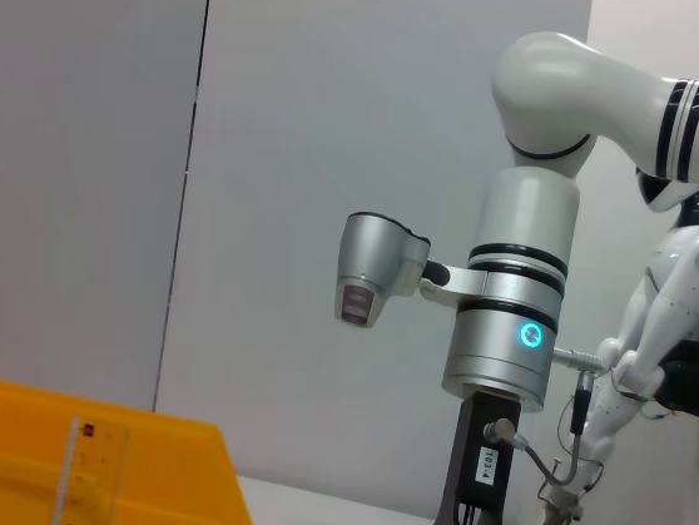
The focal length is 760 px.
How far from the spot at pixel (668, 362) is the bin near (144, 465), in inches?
65.1
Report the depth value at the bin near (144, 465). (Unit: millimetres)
509
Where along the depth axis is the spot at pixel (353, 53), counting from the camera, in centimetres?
79.8
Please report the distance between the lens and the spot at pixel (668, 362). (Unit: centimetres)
188.3
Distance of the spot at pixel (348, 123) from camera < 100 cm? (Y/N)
Y
